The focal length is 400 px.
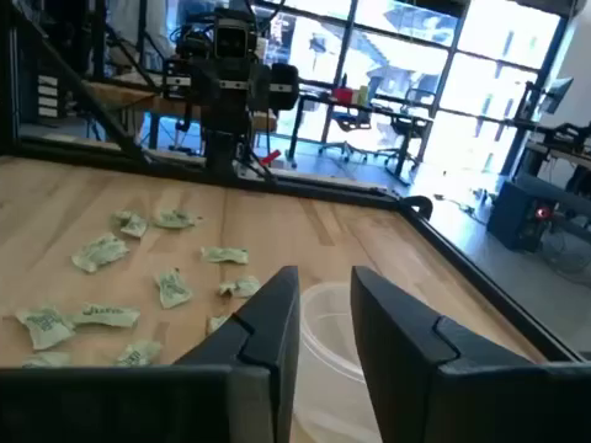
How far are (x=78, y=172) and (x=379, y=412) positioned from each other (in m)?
0.701

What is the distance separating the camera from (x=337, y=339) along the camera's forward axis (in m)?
0.305

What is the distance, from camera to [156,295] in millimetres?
393

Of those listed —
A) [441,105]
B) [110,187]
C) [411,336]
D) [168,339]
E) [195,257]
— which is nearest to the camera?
[411,336]

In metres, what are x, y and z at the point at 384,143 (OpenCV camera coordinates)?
(1.049, -0.923, 4.721)

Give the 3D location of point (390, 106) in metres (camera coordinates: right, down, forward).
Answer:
(1.096, -1.327, 4.604)

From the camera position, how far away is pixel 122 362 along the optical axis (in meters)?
0.303

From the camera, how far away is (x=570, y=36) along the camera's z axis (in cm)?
411.3

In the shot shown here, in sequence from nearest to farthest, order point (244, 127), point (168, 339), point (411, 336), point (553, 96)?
point (411, 336), point (168, 339), point (244, 127), point (553, 96)

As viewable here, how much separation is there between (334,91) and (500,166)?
223.5 centimetres

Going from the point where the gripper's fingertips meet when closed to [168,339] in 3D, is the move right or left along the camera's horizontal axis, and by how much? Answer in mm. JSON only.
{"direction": "left", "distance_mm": 119}

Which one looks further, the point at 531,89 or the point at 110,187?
the point at 531,89

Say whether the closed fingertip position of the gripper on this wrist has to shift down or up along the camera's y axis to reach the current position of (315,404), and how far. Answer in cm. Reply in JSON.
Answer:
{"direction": "down", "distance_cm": 10.0}

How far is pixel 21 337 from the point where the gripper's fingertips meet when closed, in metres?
0.306

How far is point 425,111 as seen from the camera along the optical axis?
4.665 m

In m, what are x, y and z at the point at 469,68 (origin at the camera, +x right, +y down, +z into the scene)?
(1.986, -1.751, 4.538)

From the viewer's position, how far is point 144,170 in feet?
2.350

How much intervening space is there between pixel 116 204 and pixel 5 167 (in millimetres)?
207

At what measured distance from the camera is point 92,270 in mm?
407

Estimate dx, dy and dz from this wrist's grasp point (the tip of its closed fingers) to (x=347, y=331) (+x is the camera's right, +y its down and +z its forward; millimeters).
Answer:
(30, 68, 204)

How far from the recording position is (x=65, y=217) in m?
0.507

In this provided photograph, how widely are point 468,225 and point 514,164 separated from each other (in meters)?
1.316

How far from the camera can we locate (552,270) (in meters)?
3.171

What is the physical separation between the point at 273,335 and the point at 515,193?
3895 mm

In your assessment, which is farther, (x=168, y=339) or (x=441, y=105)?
(x=441, y=105)

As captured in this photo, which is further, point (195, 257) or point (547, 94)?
point (547, 94)

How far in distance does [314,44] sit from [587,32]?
276.9 cm
